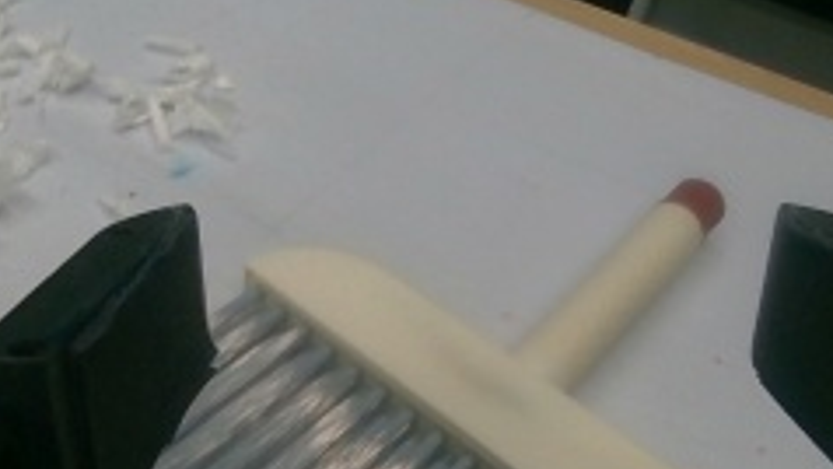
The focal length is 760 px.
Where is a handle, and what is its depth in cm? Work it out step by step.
Location: (638, 271)
Endpoints: (604, 260), (647, 302)
Size in pixels = √((647 - 604)² + (302 - 260)²) = 60 px
Physical size ≈ 2.1 cm
Depth = focal length · physical size / size in pixels = 760 · 2.1 / 60 = 26.6 cm
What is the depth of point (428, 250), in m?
0.28
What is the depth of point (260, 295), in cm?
21.9
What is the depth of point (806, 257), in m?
0.09
